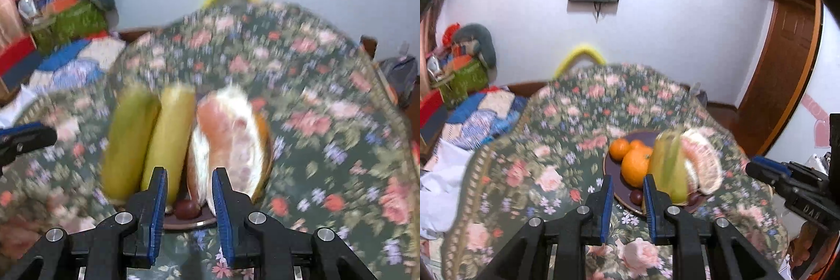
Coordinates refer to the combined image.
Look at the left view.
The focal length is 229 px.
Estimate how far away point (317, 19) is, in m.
0.498
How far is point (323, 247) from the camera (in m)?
0.054
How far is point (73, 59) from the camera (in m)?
0.925
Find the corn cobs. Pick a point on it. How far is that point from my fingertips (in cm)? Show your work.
Where the fingertips would meet: pixel (189, 183), depth ≈ 12.9 cm
Corn cobs: pixel (170, 141), depth ≈ 19.6 cm
Forward = object depth - fingertip depth = 19.6 - 12.9 = 6.7 cm
Right of the fingertips ≈ -1.5 cm
Down from the fingertips ≈ -1.8 cm
Distance = √(forward² + right² + down²) = √(6.7² + (-1.5)² + (-1.8)²) = 7.1 cm
